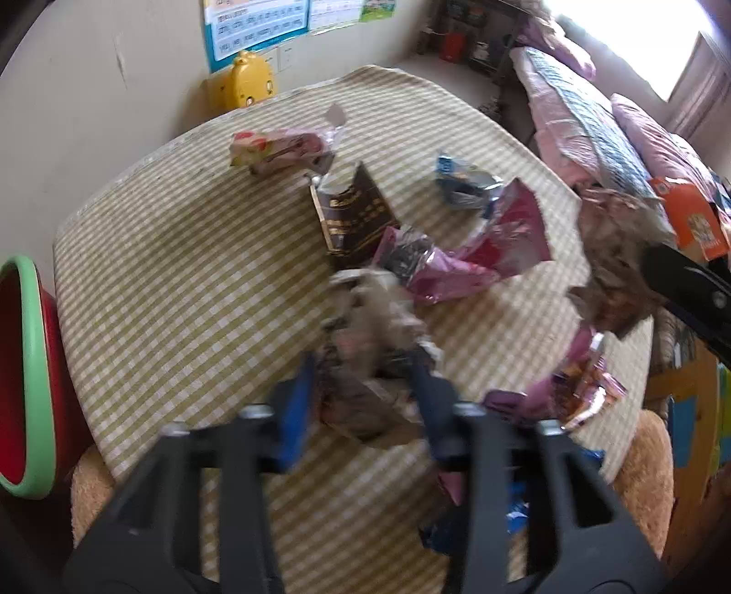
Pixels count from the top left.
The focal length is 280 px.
Query: Estimate how far from the lens pixel (526, 111) is. Answer in millimetres. Answer in JSON.
Result: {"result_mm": 969}
Query: Depth reading at pixel (200, 196)? Answer in millimetres. Answer in JSON.
Result: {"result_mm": 194}
Query: So which is further, pixel (282, 354) or pixel (538, 317)? Answer in JSON.
Result: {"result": "pixel (538, 317)"}
Query: Find the depth of pixel (157, 281). Answer in millimetres. Answer in JSON.
Result: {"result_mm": 159}
Query: Order pixel (132, 236) and pixel (451, 421) by distance to the camera: which is closest? Answer in JSON.
Result: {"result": "pixel (451, 421)"}
Query: What is the distance between pixel (282, 354) and pixel (132, 236), measured point to point? Answer in millimetres. Answer in JSON.
Result: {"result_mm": 163}
Query: Quick check: how far is pixel (538, 317) from pixel (157, 281)? Answer in millimetres. Answer in JSON.
Result: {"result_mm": 286}
